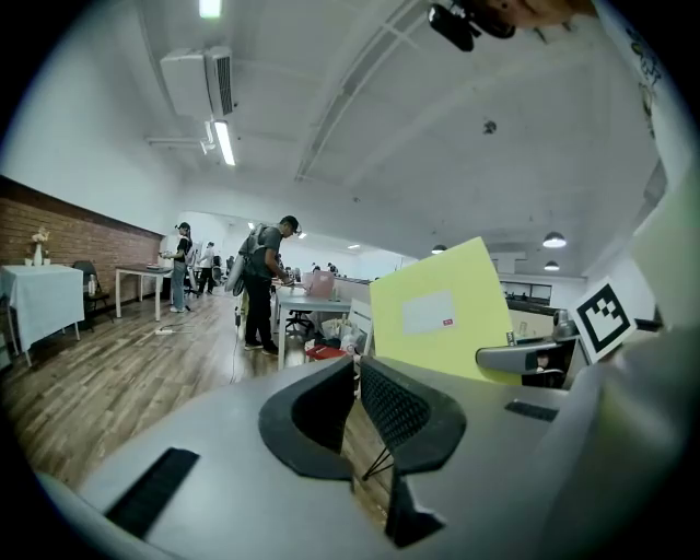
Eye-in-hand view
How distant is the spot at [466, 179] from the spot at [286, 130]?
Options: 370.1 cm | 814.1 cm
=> 370.1 cm
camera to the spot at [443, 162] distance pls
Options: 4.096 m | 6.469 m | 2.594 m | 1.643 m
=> 2.594 m
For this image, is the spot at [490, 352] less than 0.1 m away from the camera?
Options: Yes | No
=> No
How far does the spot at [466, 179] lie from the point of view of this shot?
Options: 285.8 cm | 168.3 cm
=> 285.8 cm
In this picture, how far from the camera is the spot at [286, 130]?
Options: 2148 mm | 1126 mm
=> 2148 mm
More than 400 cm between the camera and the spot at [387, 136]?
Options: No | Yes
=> No
